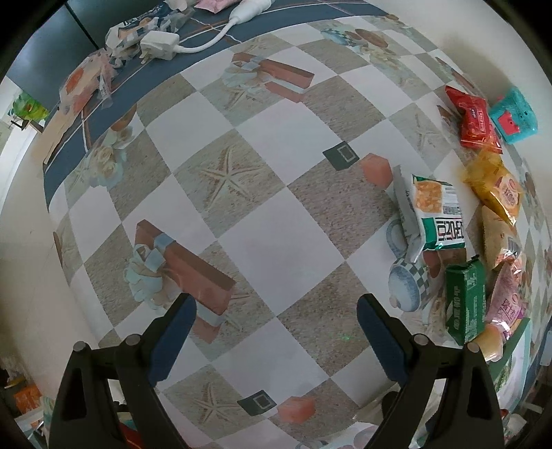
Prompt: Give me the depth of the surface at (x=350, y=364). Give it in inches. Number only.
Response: 5.3

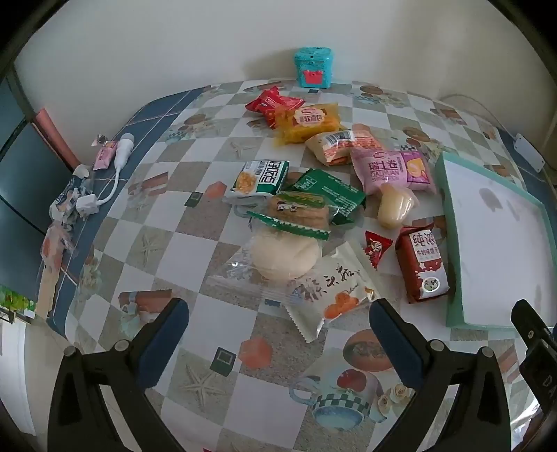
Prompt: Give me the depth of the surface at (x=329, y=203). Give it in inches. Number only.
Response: 7.1

